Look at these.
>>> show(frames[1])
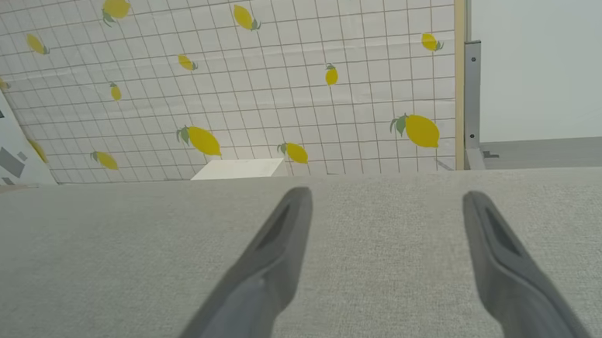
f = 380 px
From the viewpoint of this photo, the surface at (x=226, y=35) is 92.9 cm away.
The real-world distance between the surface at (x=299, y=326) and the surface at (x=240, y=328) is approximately 21.0 cm.
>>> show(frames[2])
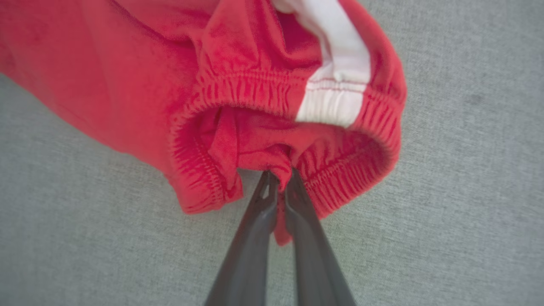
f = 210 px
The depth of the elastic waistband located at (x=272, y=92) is 8.0 cm.
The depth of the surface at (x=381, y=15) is 12.3 cm.
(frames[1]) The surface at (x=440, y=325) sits 23.9 cm from the camera.
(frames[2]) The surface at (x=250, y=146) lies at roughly 9.7 cm from the camera.
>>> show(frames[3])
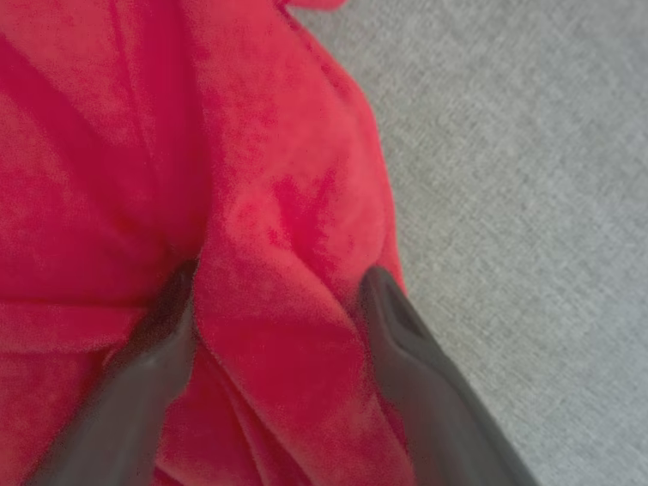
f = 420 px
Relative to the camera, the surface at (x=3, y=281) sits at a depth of 9.2 cm.
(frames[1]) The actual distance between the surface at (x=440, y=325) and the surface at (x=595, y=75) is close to 96.1 cm.
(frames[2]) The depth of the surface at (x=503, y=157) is 11.5 cm.
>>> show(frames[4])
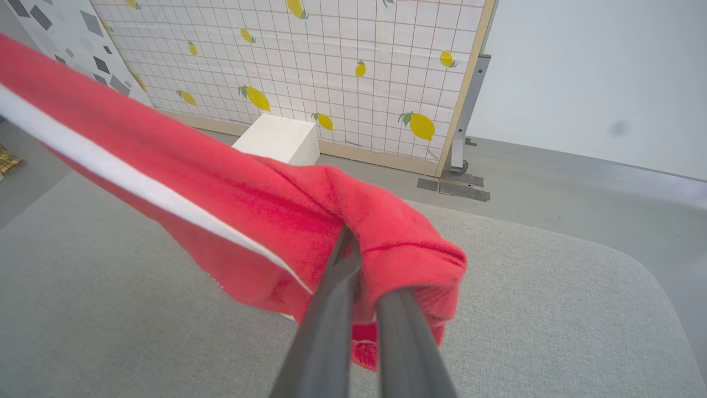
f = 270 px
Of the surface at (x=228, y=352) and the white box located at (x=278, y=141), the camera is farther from the white box located at (x=278, y=141).
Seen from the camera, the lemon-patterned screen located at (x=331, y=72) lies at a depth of 81.6 cm.
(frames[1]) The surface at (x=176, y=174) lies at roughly 118.0 cm from the camera.
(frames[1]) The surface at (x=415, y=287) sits 27.2 cm from the camera.
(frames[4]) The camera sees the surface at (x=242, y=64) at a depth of 89.0 cm.
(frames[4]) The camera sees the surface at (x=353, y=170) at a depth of 101.2 cm.
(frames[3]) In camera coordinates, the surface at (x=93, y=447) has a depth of 6.0 cm.
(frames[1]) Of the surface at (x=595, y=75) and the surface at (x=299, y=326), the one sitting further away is the surface at (x=595, y=75).
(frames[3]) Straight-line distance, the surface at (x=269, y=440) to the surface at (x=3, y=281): 7.5 cm.
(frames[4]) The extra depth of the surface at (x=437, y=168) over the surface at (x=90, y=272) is 58.2 cm.
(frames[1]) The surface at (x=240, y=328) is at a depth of 7.4 cm.
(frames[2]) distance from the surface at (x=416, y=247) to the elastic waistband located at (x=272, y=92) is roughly 11.4 cm
